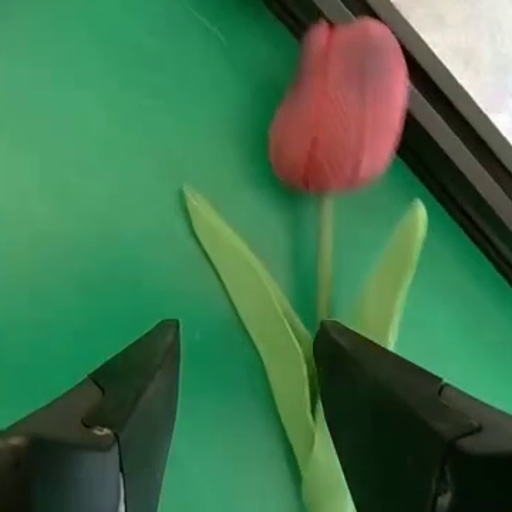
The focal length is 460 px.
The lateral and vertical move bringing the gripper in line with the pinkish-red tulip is 28 millimetres to the right and 52 millimetres up.
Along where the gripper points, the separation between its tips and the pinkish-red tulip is 30 millimetres.
